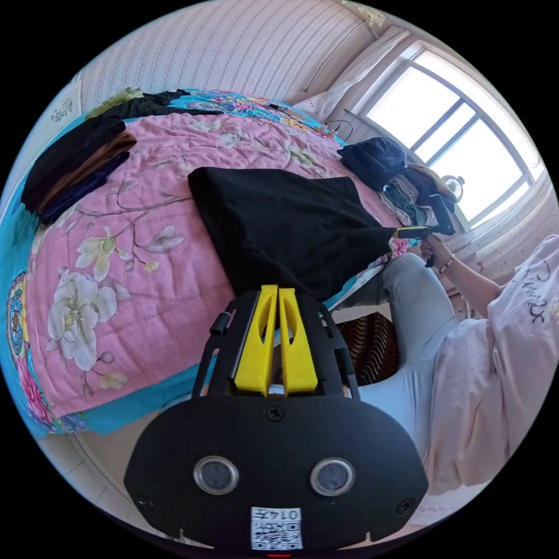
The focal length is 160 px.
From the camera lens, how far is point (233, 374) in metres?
0.06

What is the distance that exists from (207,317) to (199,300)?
2.4 centimetres

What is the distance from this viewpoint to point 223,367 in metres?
0.06

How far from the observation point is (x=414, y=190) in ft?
1.95

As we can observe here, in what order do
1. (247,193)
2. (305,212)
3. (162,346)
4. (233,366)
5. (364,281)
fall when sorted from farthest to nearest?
(364,281) → (305,212) → (247,193) → (162,346) → (233,366)

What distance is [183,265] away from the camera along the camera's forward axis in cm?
19.6

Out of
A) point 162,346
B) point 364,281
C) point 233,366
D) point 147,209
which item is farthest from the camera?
point 364,281

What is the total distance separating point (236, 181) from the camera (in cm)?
26.3

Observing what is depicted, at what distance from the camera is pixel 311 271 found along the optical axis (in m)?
0.29

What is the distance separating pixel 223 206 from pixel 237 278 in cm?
11.9

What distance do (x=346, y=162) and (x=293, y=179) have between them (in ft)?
2.01

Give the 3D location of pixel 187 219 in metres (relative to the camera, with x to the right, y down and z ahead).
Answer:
(-0.149, -0.102, 0.220)

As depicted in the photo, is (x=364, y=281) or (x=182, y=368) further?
(x=364, y=281)

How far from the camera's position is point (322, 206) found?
34.6 cm

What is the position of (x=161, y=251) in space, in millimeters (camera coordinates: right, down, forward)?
(-167, -46, 187)

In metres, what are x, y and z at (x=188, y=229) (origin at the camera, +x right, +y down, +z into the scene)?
(-0.141, -0.085, 0.216)

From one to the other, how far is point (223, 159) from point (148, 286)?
351mm

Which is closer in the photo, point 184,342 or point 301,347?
point 301,347

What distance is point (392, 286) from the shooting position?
50.0cm

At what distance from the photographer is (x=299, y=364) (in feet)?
0.22

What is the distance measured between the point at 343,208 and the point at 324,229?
0.12 m

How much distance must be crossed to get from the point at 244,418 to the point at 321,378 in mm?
35
